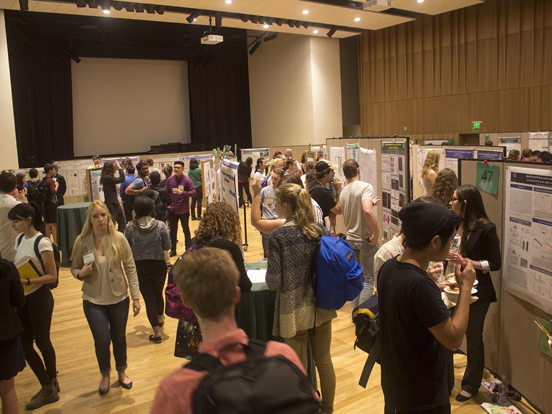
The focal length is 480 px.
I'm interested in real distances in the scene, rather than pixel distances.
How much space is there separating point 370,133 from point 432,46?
3.64 meters

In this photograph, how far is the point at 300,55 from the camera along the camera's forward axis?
16444mm

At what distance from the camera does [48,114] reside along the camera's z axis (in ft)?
50.8

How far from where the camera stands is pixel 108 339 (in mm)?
3755

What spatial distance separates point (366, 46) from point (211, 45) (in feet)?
18.2

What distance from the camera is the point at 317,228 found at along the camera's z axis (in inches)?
120

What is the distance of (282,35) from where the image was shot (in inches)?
674

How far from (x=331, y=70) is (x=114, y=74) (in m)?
7.65

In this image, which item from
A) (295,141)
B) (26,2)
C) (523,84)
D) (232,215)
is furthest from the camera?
(295,141)

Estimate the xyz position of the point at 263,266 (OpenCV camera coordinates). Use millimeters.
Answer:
(-102, 491, 3971)

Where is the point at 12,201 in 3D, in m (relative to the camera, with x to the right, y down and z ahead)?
(-2.87, -0.06, 5.20)

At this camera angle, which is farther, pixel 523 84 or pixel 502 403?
pixel 523 84

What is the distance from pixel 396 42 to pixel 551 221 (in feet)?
46.2

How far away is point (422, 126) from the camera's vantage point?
15442 millimetres

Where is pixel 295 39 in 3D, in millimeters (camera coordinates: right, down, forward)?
(668, -5709, 16519)

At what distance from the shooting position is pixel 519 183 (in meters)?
3.21

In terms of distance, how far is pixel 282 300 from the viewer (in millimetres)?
2984

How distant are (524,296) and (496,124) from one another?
11680mm

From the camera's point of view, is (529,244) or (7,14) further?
(7,14)

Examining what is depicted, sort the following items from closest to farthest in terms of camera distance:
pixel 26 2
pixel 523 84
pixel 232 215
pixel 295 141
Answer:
pixel 232 215 < pixel 26 2 < pixel 523 84 < pixel 295 141

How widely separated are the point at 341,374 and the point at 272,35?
47.7ft

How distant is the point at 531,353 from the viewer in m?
3.26

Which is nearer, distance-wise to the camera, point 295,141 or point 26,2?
point 26,2
